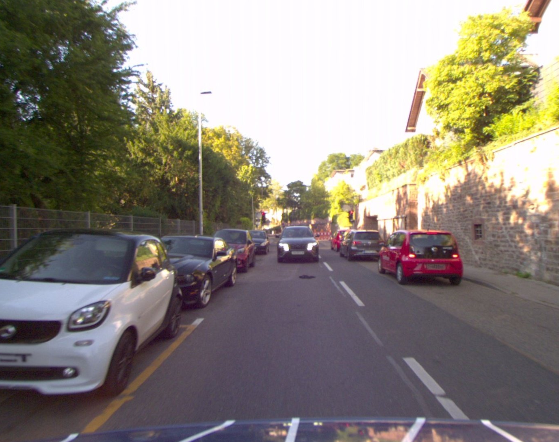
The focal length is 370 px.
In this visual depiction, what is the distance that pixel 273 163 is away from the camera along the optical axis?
72274 mm

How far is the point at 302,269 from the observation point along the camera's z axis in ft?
48.5

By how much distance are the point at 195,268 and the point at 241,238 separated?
7126 mm

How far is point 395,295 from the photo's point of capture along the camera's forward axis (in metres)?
8.90

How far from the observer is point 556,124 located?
9274 millimetres

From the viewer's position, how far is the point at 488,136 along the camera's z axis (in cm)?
1276

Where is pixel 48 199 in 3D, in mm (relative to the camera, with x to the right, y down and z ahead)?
(-6439, -594, 10727)

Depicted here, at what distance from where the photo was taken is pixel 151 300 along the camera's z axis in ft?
14.4

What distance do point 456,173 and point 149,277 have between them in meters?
12.7

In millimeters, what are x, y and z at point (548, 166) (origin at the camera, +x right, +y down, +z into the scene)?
(6645, -1345, 8873)

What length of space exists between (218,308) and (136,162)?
599 inches

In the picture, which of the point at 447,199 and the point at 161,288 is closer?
the point at 161,288

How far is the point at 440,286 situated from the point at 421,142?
14410 mm

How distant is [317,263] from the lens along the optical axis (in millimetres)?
16945

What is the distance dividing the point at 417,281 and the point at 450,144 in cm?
926

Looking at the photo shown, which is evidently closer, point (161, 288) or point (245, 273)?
point (161, 288)

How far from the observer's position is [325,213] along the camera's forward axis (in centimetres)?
6989

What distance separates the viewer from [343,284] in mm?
10594

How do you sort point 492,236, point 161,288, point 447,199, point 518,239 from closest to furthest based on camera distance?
point 161,288 < point 518,239 < point 492,236 < point 447,199

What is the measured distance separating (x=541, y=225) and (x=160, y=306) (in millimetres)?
9394

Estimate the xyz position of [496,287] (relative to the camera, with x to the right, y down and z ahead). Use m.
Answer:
(5.64, 1.74, 9.27)

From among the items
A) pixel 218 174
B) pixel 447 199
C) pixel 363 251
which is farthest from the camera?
pixel 218 174

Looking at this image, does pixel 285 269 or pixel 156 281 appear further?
pixel 285 269
